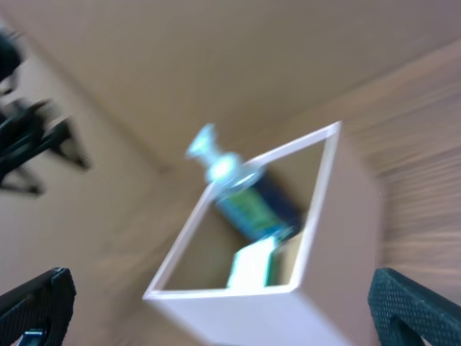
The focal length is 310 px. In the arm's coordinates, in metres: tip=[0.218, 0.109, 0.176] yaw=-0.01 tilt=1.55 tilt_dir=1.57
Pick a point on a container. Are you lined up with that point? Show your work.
Container: pixel (336, 259)
Spot straight below the gripper: below the image
Offset right in the image ~ 0.013 m
Offset up in the image ~ 0.110 m
Image right, in the arm's axes = (cos(yaw), sin(yaw)) = (cos(-0.01), sin(-0.01)) = (1.000, -0.010)
Image up, in the arm's axes = (-sin(yaw), cos(yaw)) = (0.010, 1.000)
Move = offset right * image right + offset up * image up = 0.013 * (1.000, -0.010) + 0.110 * (0.010, 1.000) = (0.014, 0.110) m
Target = tip + move = (0.218, 0.109) + (0.014, 0.110) = (0.232, 0.219) m
Length of the move = sqrt(0.014**2 + 0.110**2) = 0.111 m
Lined up (within 0.02 m)? 0.111 >= 0.02, so no
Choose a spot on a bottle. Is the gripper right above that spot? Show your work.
Bottle: pixel (240, 193)
Spot straight below the gripper: below the image
Offset right in the image ~ -0.051 m
Offset up in the image ~ 0.252 m
Image right, in the arm's axes = (cos(yaw), sin(yaw)) = (cos(-0.01), sin(-0.01)) = (1.000, -0.010)
Image up, in the arm's axes = (-sin(yaw), cos(yaw)) = (0.010, 1.000)
Move = offset right * image right + offset up * image up = -0.051 * (1.000, -0.010) + 0.252 * (0.010, 1.000) = (-0.048, 0.253) m
Target = tip + move = (0.218, 0.109) + (-0.048, 0.253) = (0.170, 0.362) m
Length of the move = sqrt((-0.048)**2 + 0.253**2) = 0.258 m
Lined up (within 0.02 m)? 0.258 >= 0.02, so no
